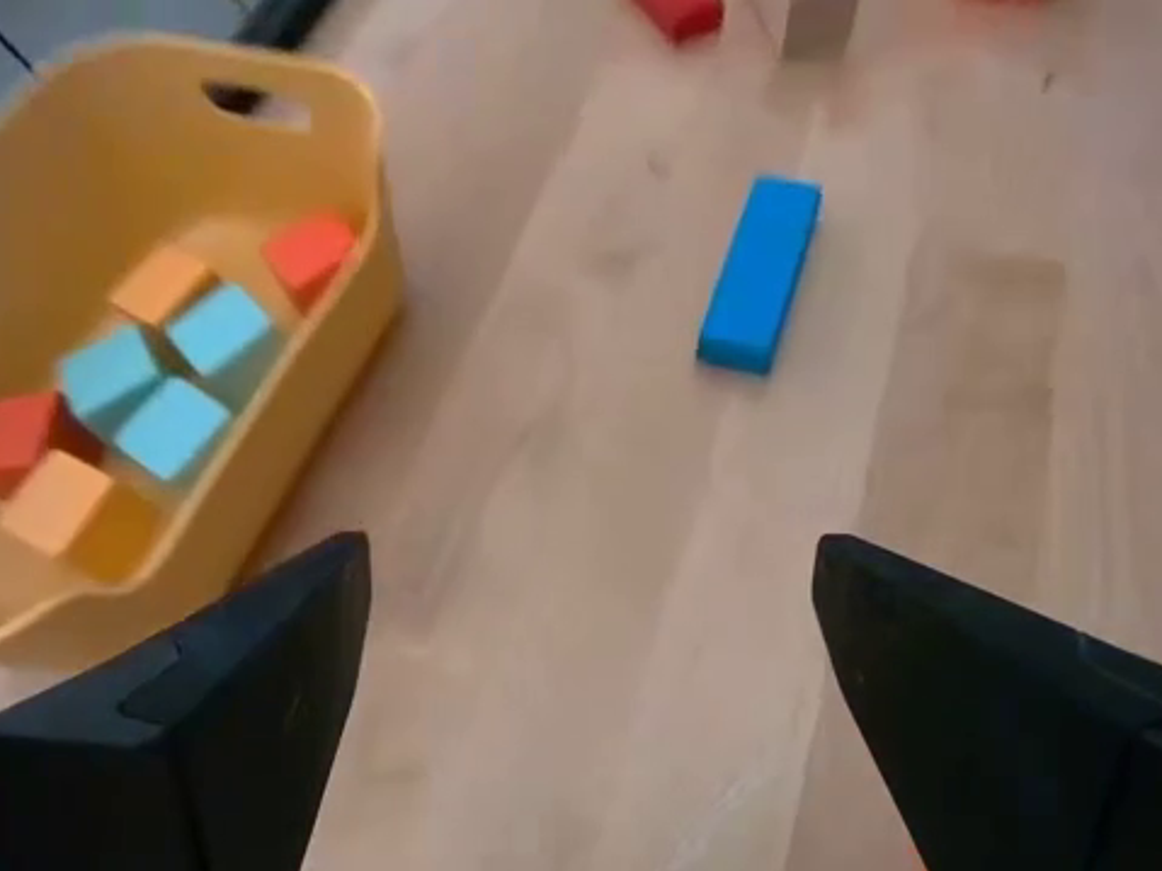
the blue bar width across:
2.6 centimetres.
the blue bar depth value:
26.5 centimetres.
